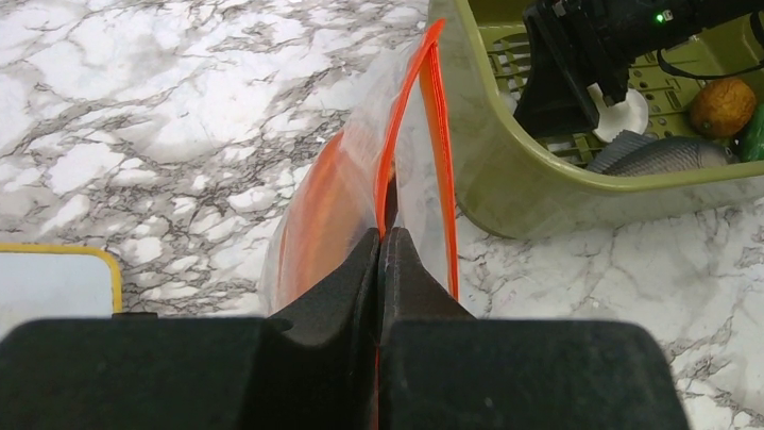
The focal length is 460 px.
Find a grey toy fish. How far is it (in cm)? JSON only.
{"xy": [639, 155], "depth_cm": 40.9}
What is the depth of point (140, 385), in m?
0.032
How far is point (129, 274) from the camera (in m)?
0.356
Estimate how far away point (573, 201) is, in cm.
30.4
